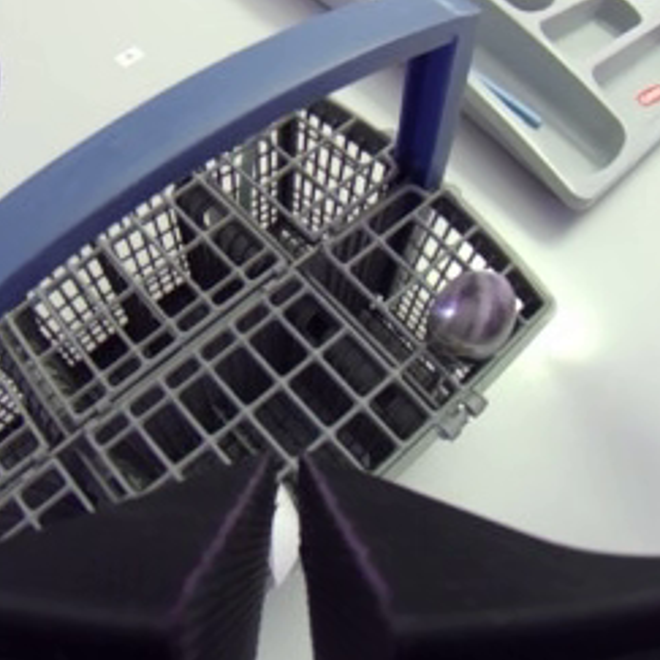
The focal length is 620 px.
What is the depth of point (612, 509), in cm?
28.7
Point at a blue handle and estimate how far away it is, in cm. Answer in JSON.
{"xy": [411, 25], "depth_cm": 13.3}
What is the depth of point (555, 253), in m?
0.353
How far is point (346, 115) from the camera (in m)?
0.236
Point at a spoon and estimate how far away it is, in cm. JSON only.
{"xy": [471, 319], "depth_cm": 18.4}
